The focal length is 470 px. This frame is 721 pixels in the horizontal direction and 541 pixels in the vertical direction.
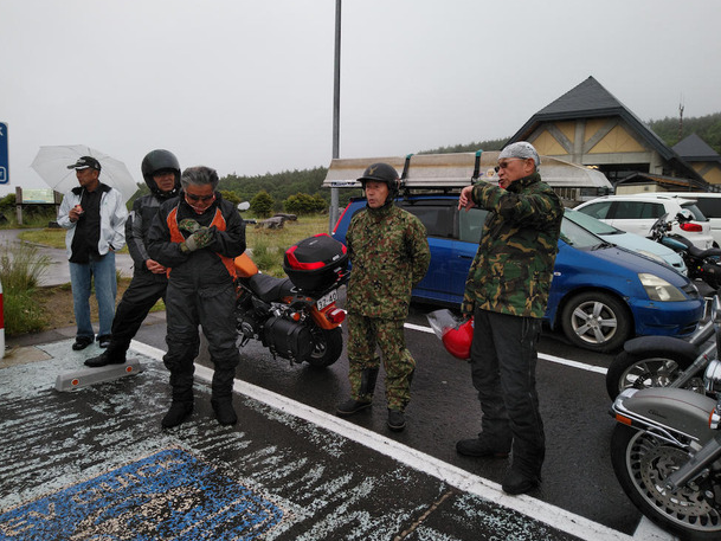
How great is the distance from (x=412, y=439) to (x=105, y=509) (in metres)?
1.81

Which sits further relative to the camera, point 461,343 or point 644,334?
point 644,334

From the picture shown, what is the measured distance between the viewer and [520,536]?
87.5 inches

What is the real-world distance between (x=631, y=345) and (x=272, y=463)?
99.2 inches

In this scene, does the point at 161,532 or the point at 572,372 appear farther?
the point at 572,372

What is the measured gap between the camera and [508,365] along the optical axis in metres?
2.55

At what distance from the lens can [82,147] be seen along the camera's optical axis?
487 cm

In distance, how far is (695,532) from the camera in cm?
217

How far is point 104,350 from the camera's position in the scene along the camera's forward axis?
178 inches

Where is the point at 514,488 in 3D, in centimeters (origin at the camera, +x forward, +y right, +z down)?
(252, 83, 118)

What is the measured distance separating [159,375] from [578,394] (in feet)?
12.1

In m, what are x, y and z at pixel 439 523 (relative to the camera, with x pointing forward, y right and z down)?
(2.29, 0.39, 1.24)

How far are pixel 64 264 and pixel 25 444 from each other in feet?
26.9

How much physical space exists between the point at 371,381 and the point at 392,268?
2.98ft

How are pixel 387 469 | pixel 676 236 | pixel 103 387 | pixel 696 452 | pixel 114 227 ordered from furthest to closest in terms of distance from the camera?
1. pixel 676 236
2. pixel 114 227
3. pixel 103 387
4. pixel 387 469
5. pixel 696 452

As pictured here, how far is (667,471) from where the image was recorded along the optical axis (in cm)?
228

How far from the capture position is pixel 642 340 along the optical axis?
3.22 metres

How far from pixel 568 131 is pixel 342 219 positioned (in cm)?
2275

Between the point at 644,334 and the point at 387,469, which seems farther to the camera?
the point at 644,334

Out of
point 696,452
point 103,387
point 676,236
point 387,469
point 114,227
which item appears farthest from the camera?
point 676,236

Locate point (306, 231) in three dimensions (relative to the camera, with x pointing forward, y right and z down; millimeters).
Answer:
(19571, -2284, -1639)

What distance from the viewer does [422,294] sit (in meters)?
6.27

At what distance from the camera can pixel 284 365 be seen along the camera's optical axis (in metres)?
4.60
